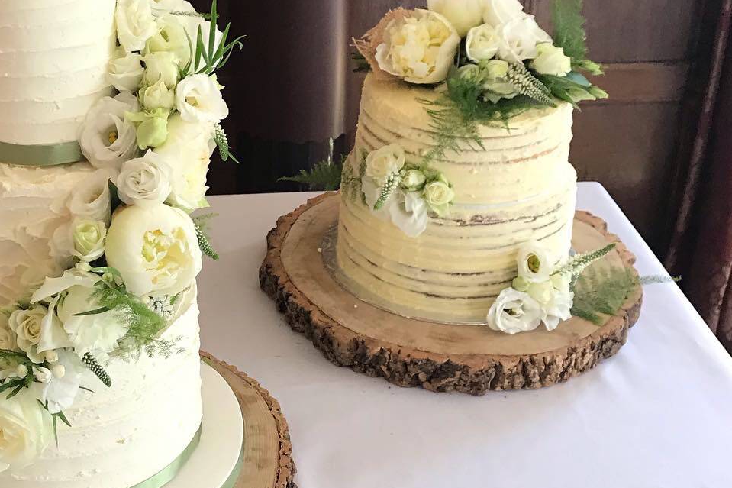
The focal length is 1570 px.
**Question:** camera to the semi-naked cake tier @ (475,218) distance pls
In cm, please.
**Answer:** 164.5 cm

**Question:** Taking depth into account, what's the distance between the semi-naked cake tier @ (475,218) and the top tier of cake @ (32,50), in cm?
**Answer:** 56.8 cm

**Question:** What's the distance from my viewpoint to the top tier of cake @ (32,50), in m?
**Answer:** 1.301 m

